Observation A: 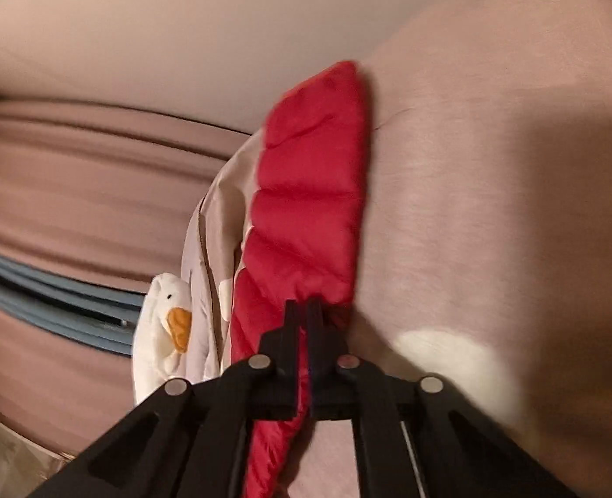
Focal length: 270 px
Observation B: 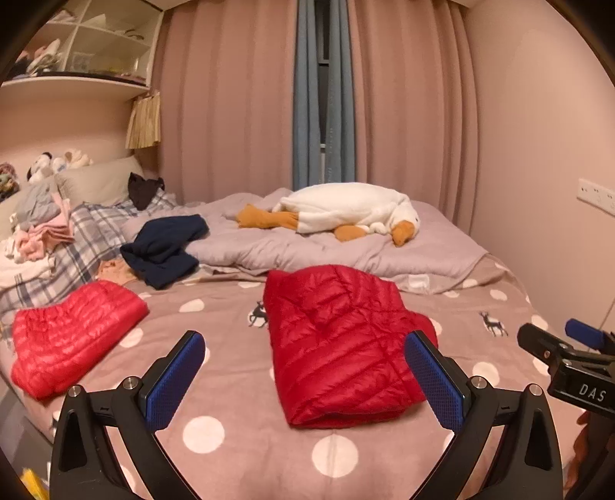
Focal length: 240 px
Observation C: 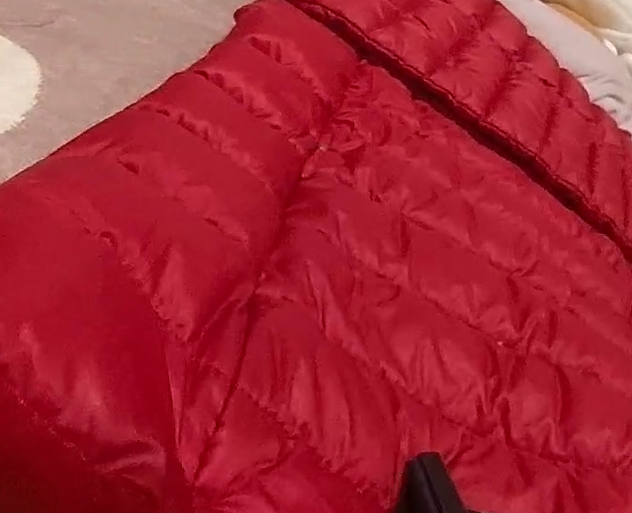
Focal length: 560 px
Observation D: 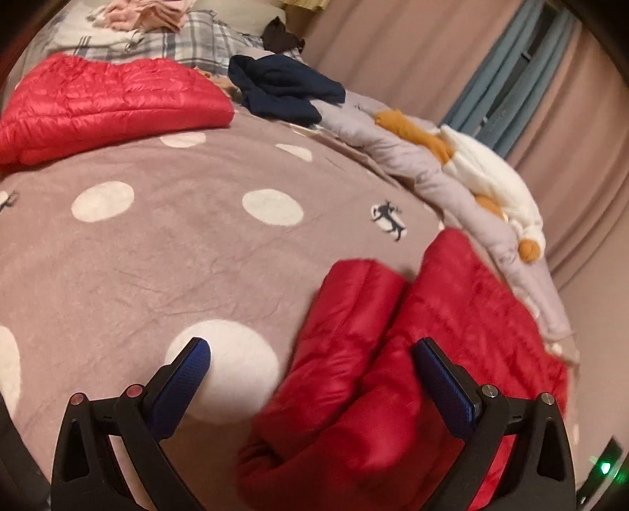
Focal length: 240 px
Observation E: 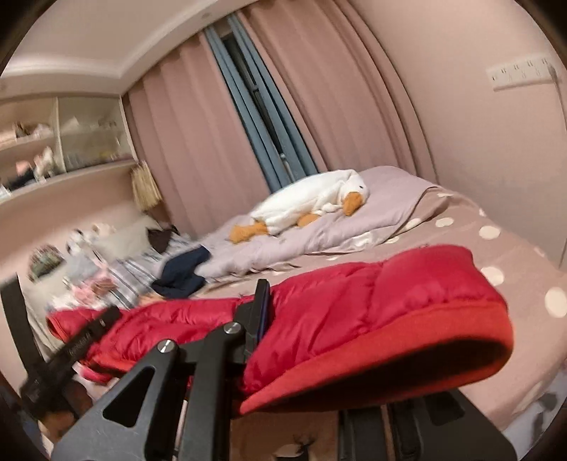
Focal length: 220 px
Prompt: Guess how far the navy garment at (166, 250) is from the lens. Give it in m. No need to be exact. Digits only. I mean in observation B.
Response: 0.72

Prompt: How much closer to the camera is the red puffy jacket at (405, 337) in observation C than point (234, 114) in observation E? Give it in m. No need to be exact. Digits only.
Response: 1.32

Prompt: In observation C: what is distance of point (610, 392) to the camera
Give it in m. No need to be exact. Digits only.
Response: 0.17

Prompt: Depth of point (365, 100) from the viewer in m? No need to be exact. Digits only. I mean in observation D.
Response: 0.94

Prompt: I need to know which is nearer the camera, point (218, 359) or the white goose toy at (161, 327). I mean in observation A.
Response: point (218, 359)

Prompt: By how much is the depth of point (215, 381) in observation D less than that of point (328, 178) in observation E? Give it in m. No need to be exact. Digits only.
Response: 0.89

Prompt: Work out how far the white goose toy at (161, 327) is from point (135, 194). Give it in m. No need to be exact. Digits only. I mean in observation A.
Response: 0.74

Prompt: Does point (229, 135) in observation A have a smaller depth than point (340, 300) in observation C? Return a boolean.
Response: false

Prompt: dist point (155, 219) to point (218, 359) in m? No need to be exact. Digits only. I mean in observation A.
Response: 0.96

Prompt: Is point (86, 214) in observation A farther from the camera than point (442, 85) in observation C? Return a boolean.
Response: true

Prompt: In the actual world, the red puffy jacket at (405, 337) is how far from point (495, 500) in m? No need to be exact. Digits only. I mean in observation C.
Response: 0.04

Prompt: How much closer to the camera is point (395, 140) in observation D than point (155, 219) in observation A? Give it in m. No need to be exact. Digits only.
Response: 0.60

